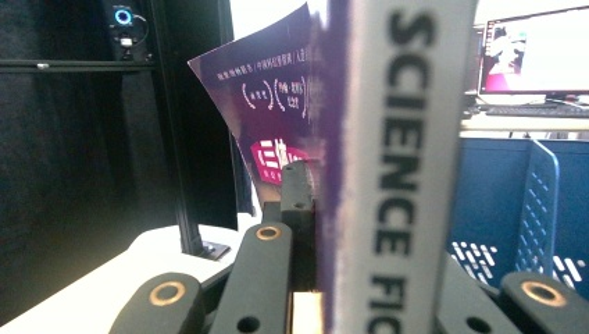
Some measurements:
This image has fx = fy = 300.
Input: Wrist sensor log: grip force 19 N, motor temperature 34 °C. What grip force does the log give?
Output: 19 N
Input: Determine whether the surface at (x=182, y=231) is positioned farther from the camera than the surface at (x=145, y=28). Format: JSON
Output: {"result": true}
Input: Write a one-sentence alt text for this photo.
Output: A purple book with a pale grey spine stands close to the camera at a robot's dark gripper, with a screen and blue plastic bins behind it.
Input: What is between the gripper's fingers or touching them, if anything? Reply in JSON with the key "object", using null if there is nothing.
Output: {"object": "book"}
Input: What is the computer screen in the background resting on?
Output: A white desk or shelf
